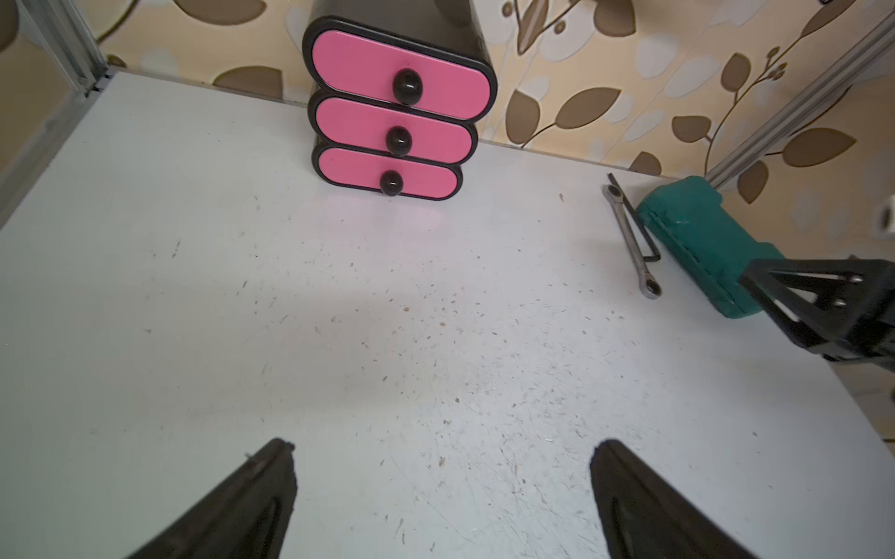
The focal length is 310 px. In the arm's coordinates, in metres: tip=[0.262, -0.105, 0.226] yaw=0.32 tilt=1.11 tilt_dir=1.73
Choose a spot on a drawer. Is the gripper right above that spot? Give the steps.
Drawer: pixel (352, 123)
Going straight down, the gripper lands at: (370, 492)
Error right in the image ≈ -0.073 m
Error up in the image ≈ 0.320 m
Image right, in the arm's axes = (cos(yaw), sin(yaw)) = (cos(0.32), sin(0.32)) = (0.949, 0.315)
Image up, in the arm's axes = (-sin(yaw), cos(yaw)) = (-0.315, 0.949)
Move = error right · image right + error up · image up = -0.073 · (0.949, 0.315) + 0.320 · (-0.315, 0.949) = (-0.170, 0.281) m
Target = tip + move = (0.262, -0.105) + (-0.170, 0.281) = (0.092, 0.176) m
Distance to move = √((-0.170)² + 0.281²) = 0.328 m
Lined up (within 0.02 m)? 0.328 ≥ 0.02, so no
